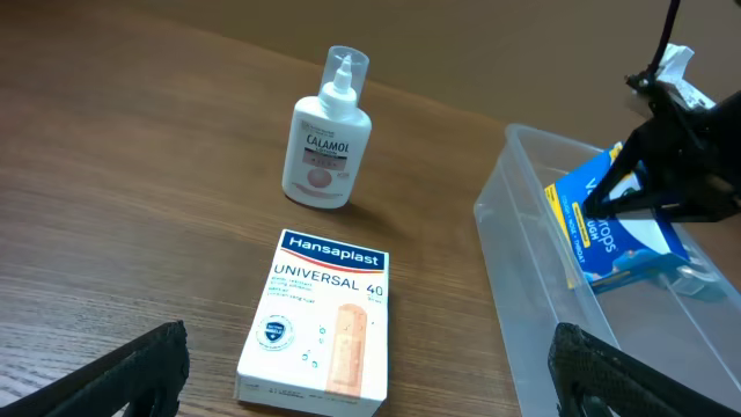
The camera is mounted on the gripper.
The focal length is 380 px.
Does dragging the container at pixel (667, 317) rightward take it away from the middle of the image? Yes.
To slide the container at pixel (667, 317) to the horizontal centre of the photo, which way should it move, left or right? Left.
